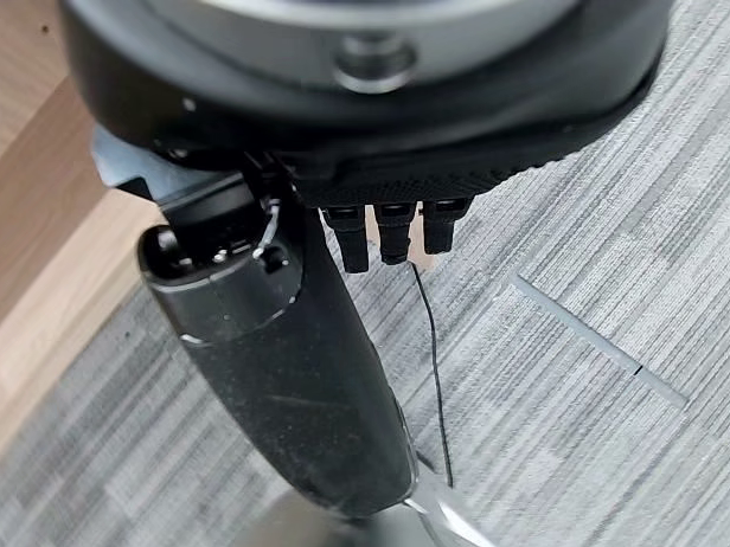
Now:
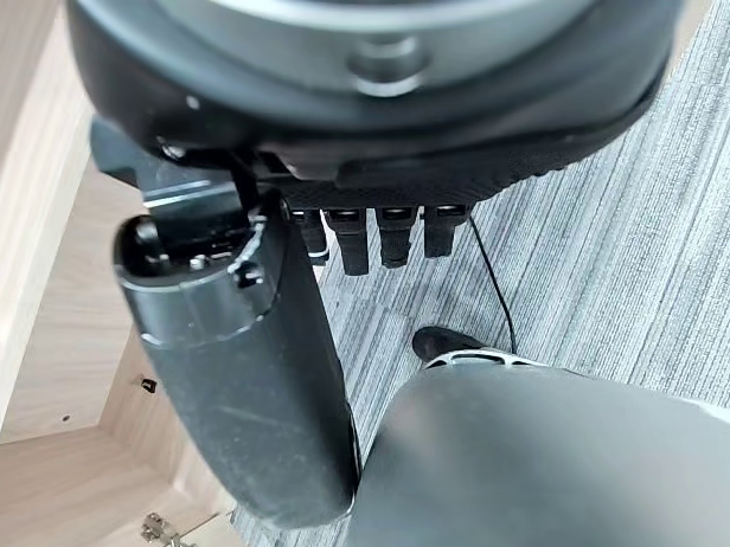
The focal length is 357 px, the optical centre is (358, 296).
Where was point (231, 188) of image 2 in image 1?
moved
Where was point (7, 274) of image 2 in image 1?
out of view
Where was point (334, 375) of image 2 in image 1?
on the gripper
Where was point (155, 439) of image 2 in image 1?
out of view
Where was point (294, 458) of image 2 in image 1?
moved
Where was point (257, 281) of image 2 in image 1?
moved
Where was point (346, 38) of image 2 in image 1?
moved
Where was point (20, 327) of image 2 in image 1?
out of view
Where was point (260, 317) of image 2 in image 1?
moved
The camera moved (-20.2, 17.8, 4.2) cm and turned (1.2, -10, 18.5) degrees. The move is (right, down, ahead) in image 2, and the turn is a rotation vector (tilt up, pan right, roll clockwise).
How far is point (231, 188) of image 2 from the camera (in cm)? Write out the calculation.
In image 1: it moved, so can't triangulate
Estimated depth ≈ 5.7 cm
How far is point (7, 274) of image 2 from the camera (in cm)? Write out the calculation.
In image 1: out of view, so can't triangulate
Estimated depth ≈ 28.6 cm
